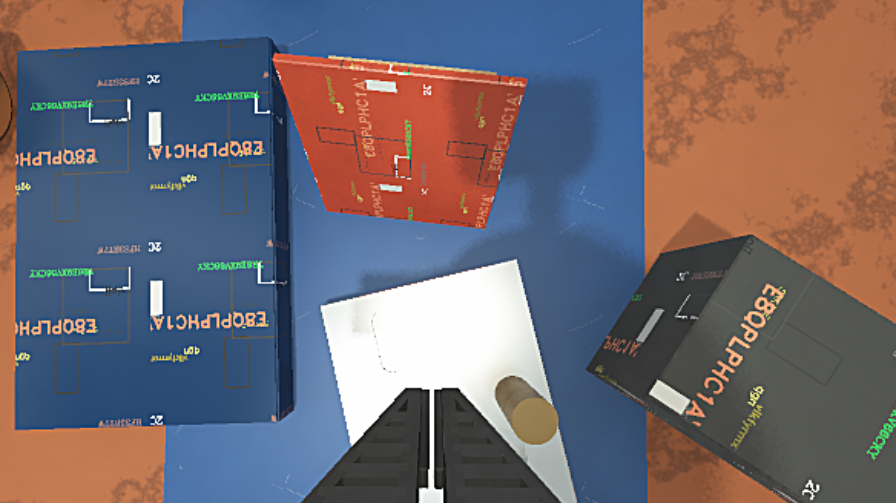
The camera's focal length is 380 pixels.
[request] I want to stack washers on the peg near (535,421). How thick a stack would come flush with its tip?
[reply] 4.3 cm
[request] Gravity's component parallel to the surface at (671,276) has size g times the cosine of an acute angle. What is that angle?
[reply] 0 deg
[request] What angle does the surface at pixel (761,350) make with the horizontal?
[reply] 0 deg
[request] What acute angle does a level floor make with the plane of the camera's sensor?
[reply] 8 deg
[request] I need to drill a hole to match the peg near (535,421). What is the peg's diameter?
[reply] 1.9 cm
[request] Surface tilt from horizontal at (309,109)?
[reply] 67 deg
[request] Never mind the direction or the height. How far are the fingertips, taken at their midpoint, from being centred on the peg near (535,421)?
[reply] 4.6 cm
